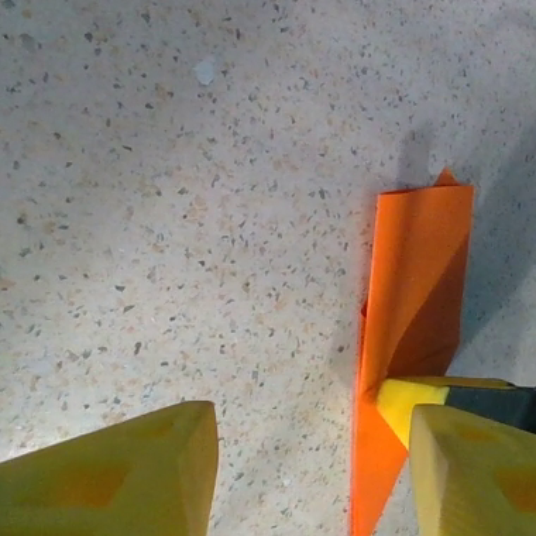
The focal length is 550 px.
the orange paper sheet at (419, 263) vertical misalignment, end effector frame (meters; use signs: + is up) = -0.074
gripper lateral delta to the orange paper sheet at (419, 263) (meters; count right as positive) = +0.056
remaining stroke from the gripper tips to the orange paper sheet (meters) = 0.184
